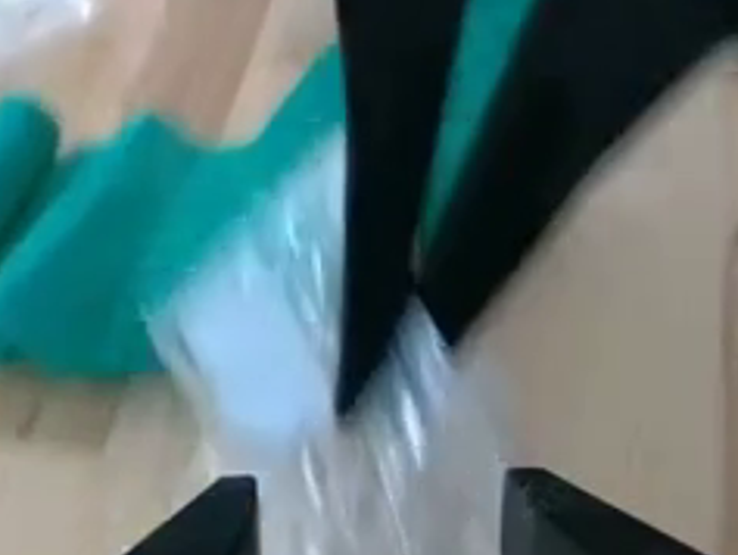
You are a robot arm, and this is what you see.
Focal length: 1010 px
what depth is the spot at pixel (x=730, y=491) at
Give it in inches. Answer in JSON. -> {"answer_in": 10.4}
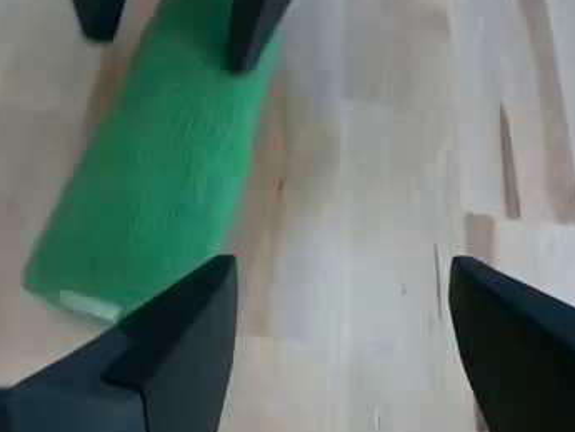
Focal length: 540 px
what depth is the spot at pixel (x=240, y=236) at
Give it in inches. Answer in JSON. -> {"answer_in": 6.8}
